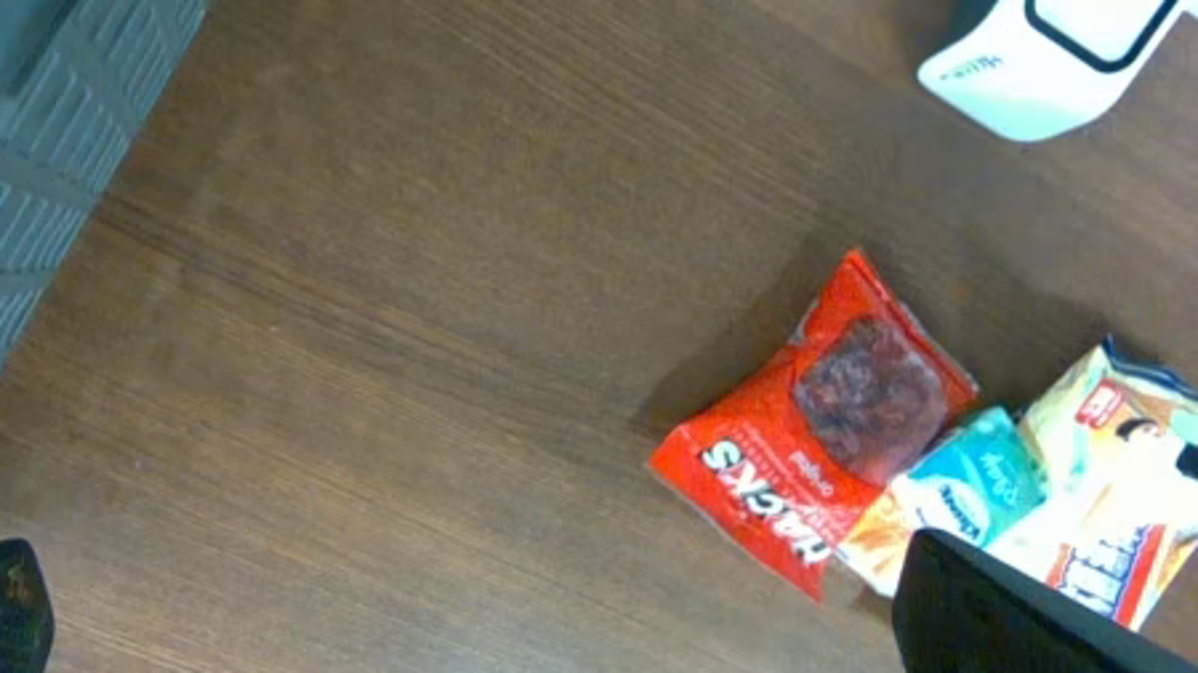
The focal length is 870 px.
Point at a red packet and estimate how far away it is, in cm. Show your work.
Location: (786, 458)
Edge pixels: (729, 532), (912, 321)
Size in pixels = √((912 - 729)² + (532 - 321)²) = 279 px
Physical size ≈ 15.3 cm
Distance = focal length · physical size / size in pixels = 870 · 15.3 / 279 = 47.7 cm
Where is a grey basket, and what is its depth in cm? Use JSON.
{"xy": [6, 131], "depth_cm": 15.9}
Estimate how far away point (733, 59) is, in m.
0.49
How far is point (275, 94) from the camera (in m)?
0.44
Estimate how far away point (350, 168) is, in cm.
44.2
